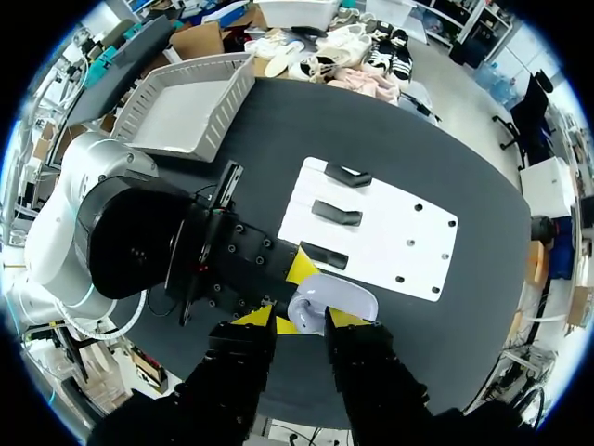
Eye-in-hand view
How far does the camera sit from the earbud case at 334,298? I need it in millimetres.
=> Approximately 103 mm.
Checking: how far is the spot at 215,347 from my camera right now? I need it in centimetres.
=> Approximately 6.9 cm.
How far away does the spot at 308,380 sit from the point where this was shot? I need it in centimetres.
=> Approximately 28.2 cm.
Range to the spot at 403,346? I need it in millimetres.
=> Approximately 276 mm.
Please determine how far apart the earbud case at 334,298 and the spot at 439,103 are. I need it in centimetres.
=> Approximately 188.4 cm.
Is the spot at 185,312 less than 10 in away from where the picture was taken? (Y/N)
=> Y.
